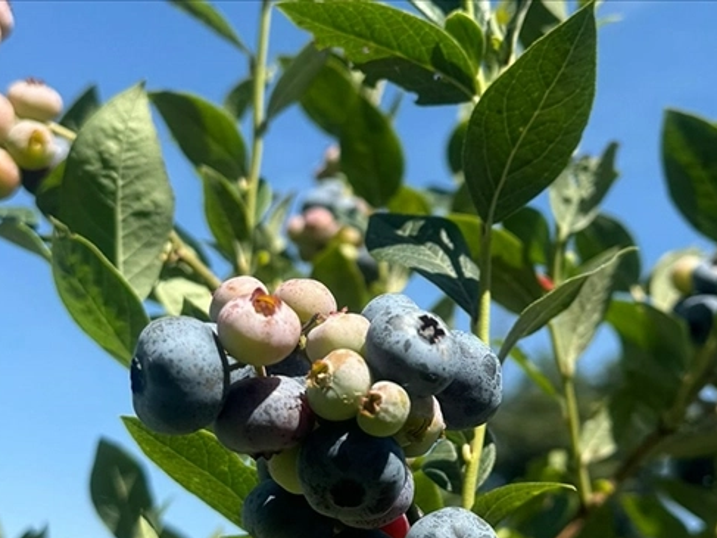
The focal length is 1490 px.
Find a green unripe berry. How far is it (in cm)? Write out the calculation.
Location: (337, 385)
Opposite edges: (321, 417), (354, 351)
Size in pixels = √((354 - 321)² + (417 - 351)²) = 74 px
Actual size ≈ 1.0 cm
Depth = focal length · actual size / size in pixels = 1490 · 1.0 / 74 = 20.1 cm
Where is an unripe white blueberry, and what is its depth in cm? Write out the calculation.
Location: (258, 329)
Opposite edges: (215, 322), (299, 335)
Size in pixels = √((299 - 215)² + (335 - 322)²) = 85 px
Actual size ≈ 1.2 cm
Depth = focal length · actual size / size in pixels = 1490 · 1.2 / 85 = 21.0 cm
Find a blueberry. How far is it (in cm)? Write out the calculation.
Location: (178, 375)
Opposite edges: (178, 316), (178, 434)
Size in pixels = 434 - 316 = 118 px
Actual size ≈ 1.6 cm
Depth = focal length · actual size / size in pixels = 1490 · 1.6 / 118 = 20.2 cm
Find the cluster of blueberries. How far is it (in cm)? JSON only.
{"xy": [337, 441], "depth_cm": 20.3}
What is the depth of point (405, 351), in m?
0.20
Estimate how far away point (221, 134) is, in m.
0.36
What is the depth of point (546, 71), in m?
0.24
